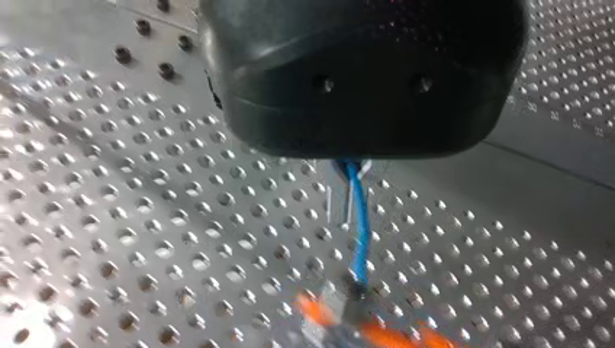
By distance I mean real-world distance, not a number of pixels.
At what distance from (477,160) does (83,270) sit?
26.0cm

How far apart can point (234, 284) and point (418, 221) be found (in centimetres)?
12.2

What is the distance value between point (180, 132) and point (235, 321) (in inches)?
4.77

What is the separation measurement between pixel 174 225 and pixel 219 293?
4.6cm

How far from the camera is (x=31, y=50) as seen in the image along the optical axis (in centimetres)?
28.1

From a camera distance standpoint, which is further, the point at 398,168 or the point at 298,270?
the point at 398,168

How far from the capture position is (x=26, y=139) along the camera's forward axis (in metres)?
0.249

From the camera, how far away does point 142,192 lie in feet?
0.814

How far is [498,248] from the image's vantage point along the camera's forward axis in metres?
0.283

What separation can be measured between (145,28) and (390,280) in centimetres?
23.6

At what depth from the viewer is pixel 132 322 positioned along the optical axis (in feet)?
0.698

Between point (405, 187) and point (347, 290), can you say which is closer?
point (347, 290)

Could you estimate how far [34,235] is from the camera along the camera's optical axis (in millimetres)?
223

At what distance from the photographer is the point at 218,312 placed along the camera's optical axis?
224mm

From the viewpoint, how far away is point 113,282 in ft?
0.722

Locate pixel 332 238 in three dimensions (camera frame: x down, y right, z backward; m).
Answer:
(0.032, 0.013, -0.260)

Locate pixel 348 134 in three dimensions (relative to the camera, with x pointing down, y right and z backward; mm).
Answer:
(-11, 8, -94)

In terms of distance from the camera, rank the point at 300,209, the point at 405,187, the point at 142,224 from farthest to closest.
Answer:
1. the point at 405,187
2. the point at 300,209
3. the point at 142,224

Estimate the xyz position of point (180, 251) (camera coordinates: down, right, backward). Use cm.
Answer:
(3.6, -7.0, -23.5)

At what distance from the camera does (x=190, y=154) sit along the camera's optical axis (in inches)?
10.54

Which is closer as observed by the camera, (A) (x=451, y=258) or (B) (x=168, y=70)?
(A) (x=451, y=258)

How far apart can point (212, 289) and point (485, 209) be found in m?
0.185

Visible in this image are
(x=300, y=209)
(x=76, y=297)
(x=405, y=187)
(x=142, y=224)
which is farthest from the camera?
(x=405, y=187)
